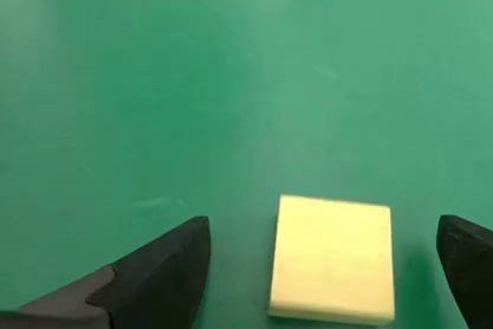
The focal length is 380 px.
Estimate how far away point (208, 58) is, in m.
0.143
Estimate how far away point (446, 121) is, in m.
0.137
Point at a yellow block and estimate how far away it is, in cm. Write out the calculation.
Location: (331, 257)
Edge pixels: (274, 255), (393, 267)
Size in the image = √((393 − 274)² + (267 − 255)²) = 120 px
Actual size ≈ 2.9 cm
Distance = focal length × actual size / size in the image = 380 × 2.9 / 120 = 9.2 cm
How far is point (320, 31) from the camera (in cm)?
15.4
